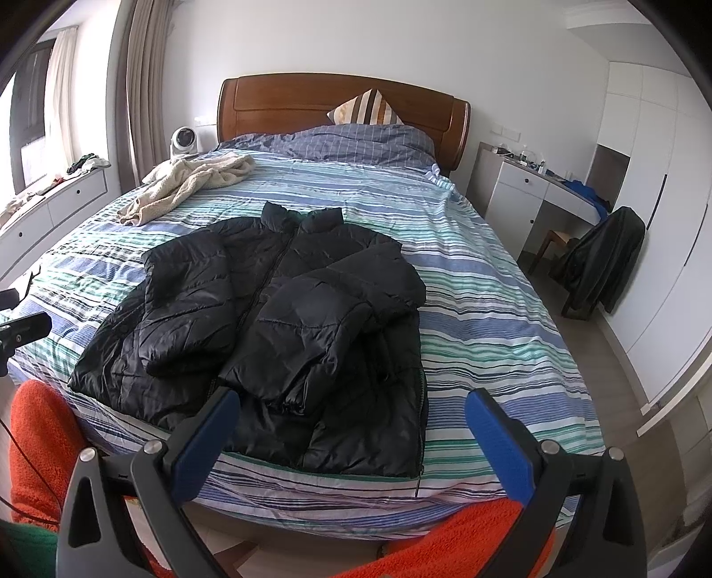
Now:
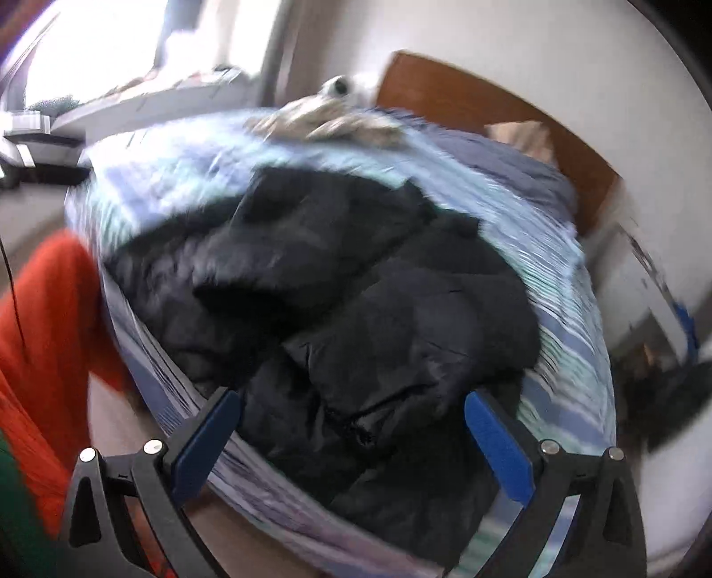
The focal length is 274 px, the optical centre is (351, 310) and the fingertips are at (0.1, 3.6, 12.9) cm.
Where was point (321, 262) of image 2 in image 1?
[221, 310]
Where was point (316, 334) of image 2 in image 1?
[235, 359]
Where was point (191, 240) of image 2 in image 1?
[126, 339]
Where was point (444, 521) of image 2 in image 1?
[388, 441]
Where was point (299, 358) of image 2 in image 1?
[232, 379]
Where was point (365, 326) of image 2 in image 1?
[265, 338]
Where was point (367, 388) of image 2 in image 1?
[282, 376]
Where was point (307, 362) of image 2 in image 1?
[238, 379]
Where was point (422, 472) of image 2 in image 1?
[353, 415]
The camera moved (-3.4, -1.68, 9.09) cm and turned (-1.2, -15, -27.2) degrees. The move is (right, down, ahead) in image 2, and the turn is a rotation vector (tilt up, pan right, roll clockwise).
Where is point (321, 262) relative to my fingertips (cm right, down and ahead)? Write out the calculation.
Match in image 1: (221, 310)
Lens distortion: too large to triangulate
Estimated depth ≈ 25.1 cm
Right of the camera = (x - centre x) * depth / focal length = (321 - 351) * 25.1 / 274 = -2.7 cm
Down from the camera = (y - centre y) * depth / focal length = (262 - 310) * 25.1 / 274 = -4.4 cm
Offset = (right, down, depth) - fingertips = (-2.7, -4.4, 25.1) - (0.1, 3.6, 12.9) = (-2.8, -8.0, 12.2) cm
Would closing now pinch that exact spot? no
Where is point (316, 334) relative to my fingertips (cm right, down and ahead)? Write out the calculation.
Match in image 1: (235, 359)
Lens distortion: small
Corrected for the turn = (235, 359) rotated by (1.2, 15, 27.2) degrees = (303, 312)
Shift in y = 312 - 334 = -22 px
Pixels from centre = 312 - 310 = 2 px
Depth = (focal length * move down - pixels from centre * move ahead) / shift = (274 * (-1.68) - 2 * 9.09) / (-22) = (-460.32 - 18.18) / (-22) = -478.5 / (-22) = 21.8 cm
Right of the camera = (x - centre x) * depth / focal length = (316 - 351) * 21.8 / 274 = -2.8 cm
Down from the camera = (y - centre y) * depth / focal length = (334 - 310) * 21.8 / 274 = 1.9 cm
Offset = (right, down, depth) - fingertips = (-2.8, 1.9, 21.8) - (0.1, 3.6, 12.9) = (-2.9, -1.7, 8.9) cm
Would closing now pinch that exact spot? no
